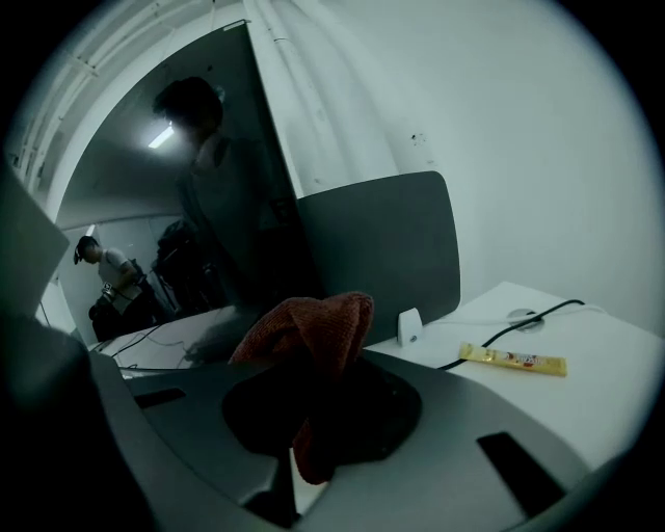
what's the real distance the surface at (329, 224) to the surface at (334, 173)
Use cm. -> 11.0
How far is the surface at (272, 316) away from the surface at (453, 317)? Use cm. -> 30.3
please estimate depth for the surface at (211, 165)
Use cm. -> 7.8
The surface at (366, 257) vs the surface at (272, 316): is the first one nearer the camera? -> no
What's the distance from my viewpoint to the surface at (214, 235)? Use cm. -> 9.3
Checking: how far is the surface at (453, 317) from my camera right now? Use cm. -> 23.4
